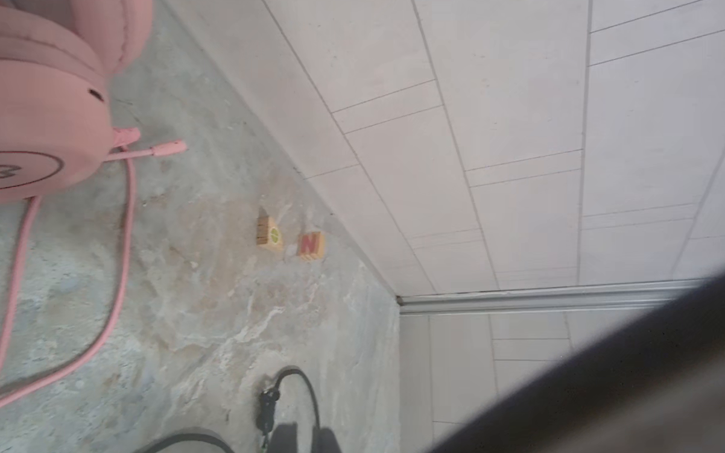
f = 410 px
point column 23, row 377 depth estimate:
0.194 meters.
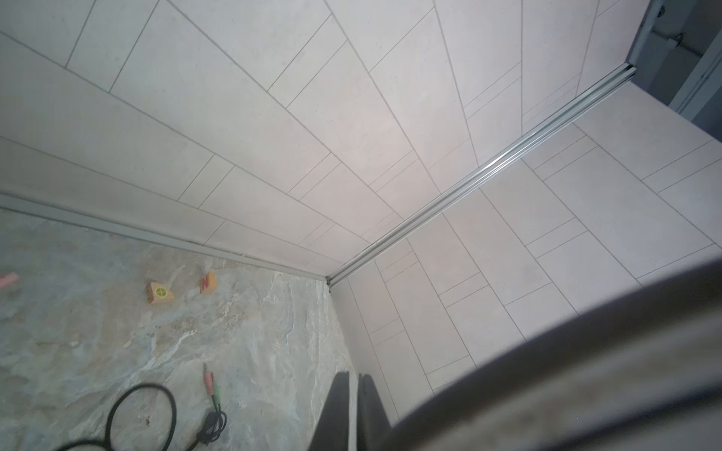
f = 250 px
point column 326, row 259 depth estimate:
0.830 meters.
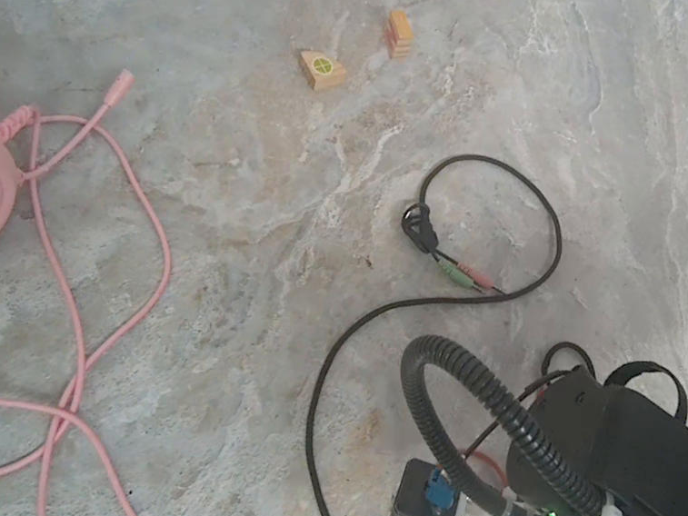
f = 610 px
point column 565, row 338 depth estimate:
0.499 meters.
